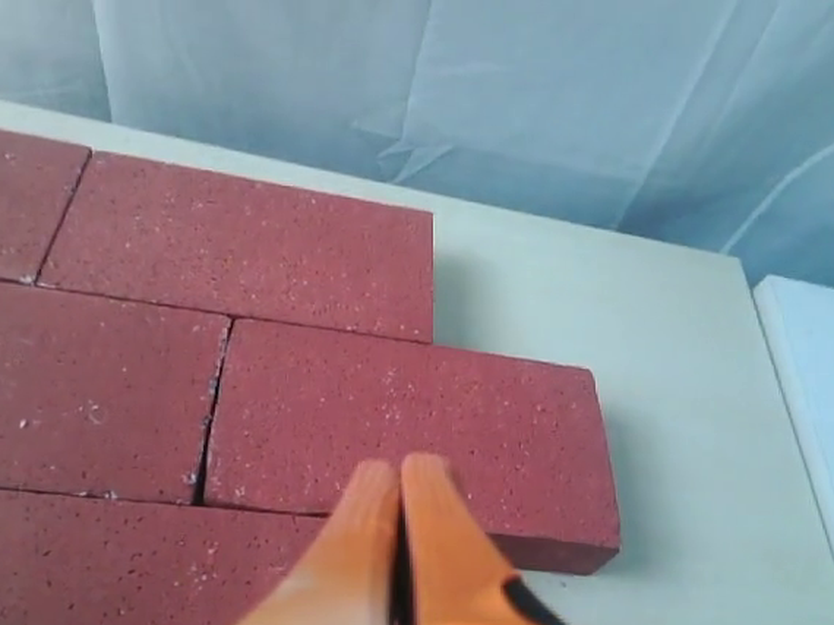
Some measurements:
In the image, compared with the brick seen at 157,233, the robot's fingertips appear lower.
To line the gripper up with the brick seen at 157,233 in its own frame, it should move 15.3 centimetres left and 3.5 centimetres down.
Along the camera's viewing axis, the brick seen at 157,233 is 45.6 centimetres out.
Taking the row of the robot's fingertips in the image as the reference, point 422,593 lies below it.
